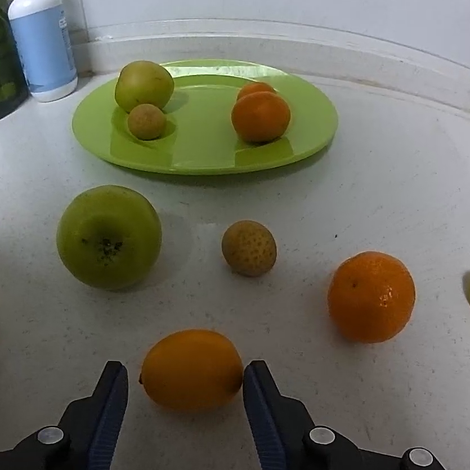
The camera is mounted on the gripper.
the green plate observed depth ... 23.3 centimetres.
the green apple width (real) ... 4.8 centimetres.
point-to-point distance the mandarin at pixel [372, 296]–the green apple at pixel [108, 237] ... 11.4 centimetres.
the brown fruit at pixel [248, 247] width across ... 2.7 centimetres.
point-to-point distance the brown fruit at pixel [248, 247]–the oval orange fruit at pixel [192, 368] ... 7.0 centimetres.
